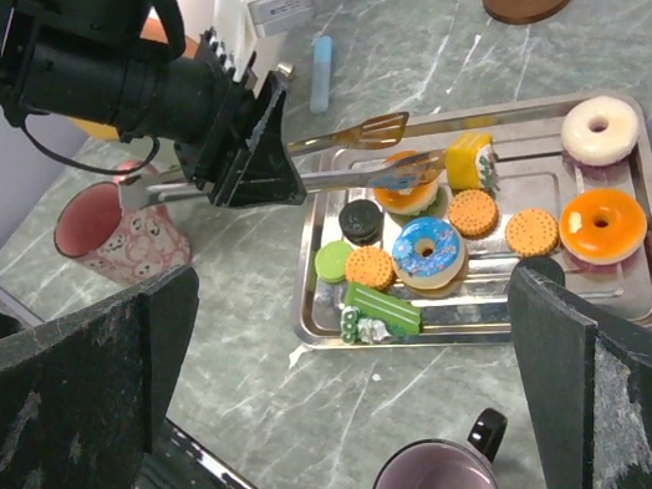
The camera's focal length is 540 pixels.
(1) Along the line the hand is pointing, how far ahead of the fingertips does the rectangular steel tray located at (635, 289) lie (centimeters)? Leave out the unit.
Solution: 16.3
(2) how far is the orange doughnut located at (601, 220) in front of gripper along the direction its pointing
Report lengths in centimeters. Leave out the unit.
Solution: 21.9
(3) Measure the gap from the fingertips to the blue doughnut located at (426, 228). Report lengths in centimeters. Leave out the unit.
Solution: 36.7
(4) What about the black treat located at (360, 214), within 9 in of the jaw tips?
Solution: No
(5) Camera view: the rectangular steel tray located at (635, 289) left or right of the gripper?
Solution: right
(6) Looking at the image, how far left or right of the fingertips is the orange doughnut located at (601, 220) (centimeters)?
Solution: right by 20.7
